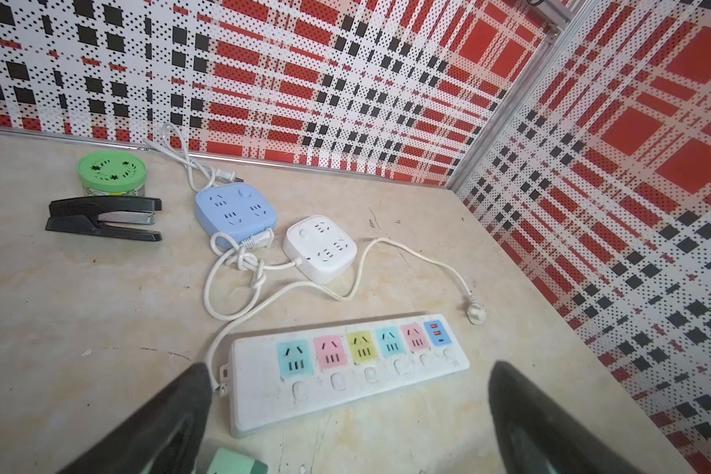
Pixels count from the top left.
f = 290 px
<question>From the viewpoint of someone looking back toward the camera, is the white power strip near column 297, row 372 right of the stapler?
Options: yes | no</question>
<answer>no</answer>
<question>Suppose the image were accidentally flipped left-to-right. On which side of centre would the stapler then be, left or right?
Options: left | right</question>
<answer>right</answer>
